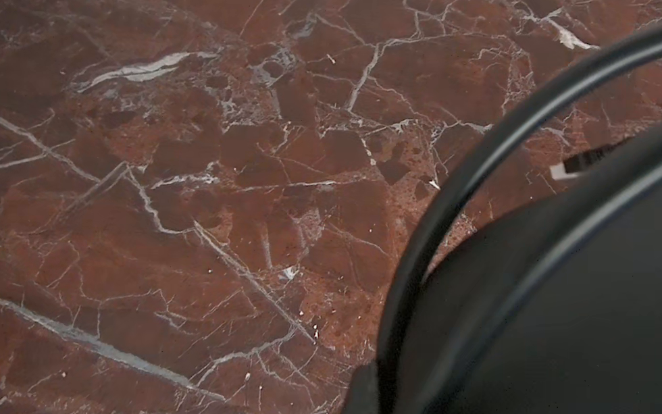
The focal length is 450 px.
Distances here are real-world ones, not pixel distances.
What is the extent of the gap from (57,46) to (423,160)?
1.188 feet

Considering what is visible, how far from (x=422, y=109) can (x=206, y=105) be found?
211mm

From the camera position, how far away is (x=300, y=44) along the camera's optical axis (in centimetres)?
46.2

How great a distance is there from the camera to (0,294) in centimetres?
40.3

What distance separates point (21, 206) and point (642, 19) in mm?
677

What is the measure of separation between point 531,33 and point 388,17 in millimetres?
169

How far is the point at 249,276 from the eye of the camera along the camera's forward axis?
41.1 cm

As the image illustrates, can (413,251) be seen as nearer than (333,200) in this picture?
Yes

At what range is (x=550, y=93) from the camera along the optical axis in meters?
0.08

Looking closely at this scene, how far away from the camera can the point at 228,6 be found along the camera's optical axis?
46.9 cm

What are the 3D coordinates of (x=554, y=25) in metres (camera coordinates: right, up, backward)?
(0.265, 0.200, -0.484)

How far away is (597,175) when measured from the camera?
0.194 feet

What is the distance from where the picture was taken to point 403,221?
42.6cm

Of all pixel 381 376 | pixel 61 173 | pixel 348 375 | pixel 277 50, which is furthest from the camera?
pixel 277 50

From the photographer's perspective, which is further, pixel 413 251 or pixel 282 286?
pixel 282 286

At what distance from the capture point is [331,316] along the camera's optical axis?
406 mm

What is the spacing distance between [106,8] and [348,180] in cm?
28.8

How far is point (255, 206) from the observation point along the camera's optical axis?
42.5 centimetres

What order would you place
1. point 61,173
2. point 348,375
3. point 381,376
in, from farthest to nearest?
point 61,173 → point 348,375 → point 381,376

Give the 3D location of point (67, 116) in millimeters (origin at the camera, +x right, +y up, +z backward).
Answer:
(-232, 79, -436)

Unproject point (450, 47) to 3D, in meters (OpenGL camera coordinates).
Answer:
(0.133, 0.164, -0.470)

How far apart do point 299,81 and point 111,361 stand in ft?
0.88

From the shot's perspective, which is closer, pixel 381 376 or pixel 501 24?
pixel 381 376
